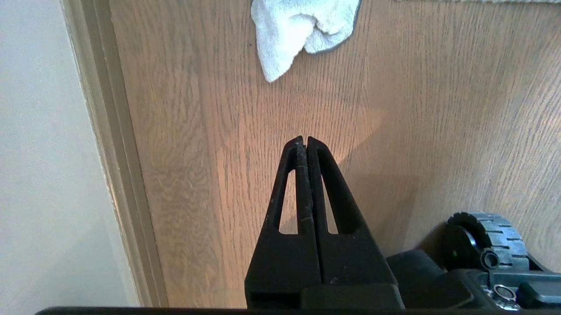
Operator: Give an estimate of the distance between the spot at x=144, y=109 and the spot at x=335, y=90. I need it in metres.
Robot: 0.310 meters
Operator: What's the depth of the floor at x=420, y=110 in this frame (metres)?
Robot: 0.464 meters
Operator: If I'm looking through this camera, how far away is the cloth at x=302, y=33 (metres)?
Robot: 0.366 meters
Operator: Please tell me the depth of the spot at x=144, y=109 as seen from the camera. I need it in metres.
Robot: 0.466 meters
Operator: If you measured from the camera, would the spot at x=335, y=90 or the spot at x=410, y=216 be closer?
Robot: the spot at x=335, y=90
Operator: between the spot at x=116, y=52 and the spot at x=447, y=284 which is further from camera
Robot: the spot at x=116, y=52
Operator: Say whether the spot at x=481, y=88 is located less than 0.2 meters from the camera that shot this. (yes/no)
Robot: no
